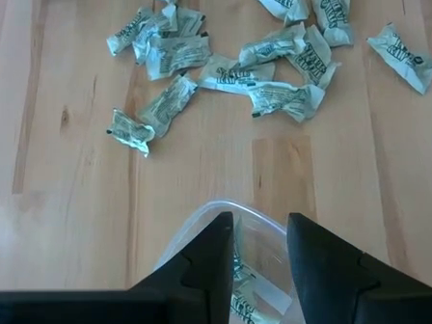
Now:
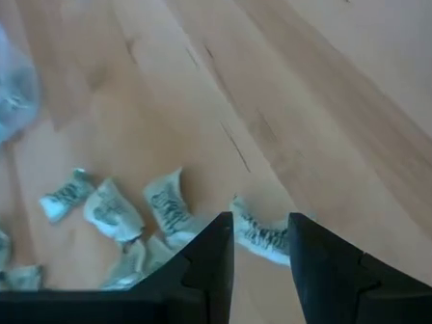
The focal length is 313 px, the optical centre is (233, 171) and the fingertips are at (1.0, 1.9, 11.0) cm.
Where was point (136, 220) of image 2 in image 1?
[305, 9]
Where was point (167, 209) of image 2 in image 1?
[335, 9]
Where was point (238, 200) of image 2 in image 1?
[392, 26]
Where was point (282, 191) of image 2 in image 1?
[423, 37]
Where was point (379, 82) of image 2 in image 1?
out of view
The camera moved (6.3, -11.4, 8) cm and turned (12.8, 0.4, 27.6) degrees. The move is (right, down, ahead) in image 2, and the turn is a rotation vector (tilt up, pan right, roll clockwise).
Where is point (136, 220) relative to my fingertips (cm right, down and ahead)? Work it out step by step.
Same point in image 1: (305, 9)
Lens distortion: small
With the camera's turn undone = (305, 9) rotated by (-12.8, -0.4, -27.6) degrees = (236, 75)
Shift in y = 75 − 220 = -145 px
Pixels from centre = 75 − 171 = -96 px
Depth = (focal length × move down − pixels from centre × move ahead) ÷ shift = (313 × (-11.4) − (-96) × 8) ÷ (-145) = (-3568.2 − (-768)) ÷ (-145) = -2800.2 ÷ (-145) = 19.3 cm
Right of the camera = (x − centre x) × depth ÷ focal length = (136 − 233) × 19.3 ÷ 313 = -6.0 cm
Down from the camera = (y − centre y) × depth ÷ focal length = (220 − 171) × 19.3 ÷ 313 = 3.0 cm
Offset = (right, down, depth) − fingertips = (-6.0, 3.0, 19.3) − (1.0, 1.9, 11.0) = (-7.0, 1.1, 8.3) cm
Between the fingers? no
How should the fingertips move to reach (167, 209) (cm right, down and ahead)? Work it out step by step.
Same point in image 1: (335, 9)
Lens distortion: small
With the camera's turn undone = (335, 9) rotated by (-12.8, -0.4, -27.6) degrees = (260, 63)
Shift in y = 63 − 209 = -146 px
Pixels from centre = 63 − 171 = -108 px
Depth = (focal length × move down − pixels from centre × move ahead) ÷ shift = (313 × (-11.4) − (-108) × 8) ÷ (-146) = (-3568.2 − (-864)) ÷ (-146) = -2704.2 ÷ (-146) = 18.5 cm
Right of the camera = (x − centre x) × depth ÷ focal length = (167 − 233) × 18.5 ÷ 313 = -3.9 cm
Down from the camera = (y − centre y) × depth ÷ focal length = (209 − 171) × 18.5 ÷ 313 = 2.2 cm
Offset = (right, down, depth) − fingertips = (-3.9, 2.2, 18.5) − (1.0, 1.9, 11.0) = (-4.9, 0.3, 7.5) cm
Between the fingers? no
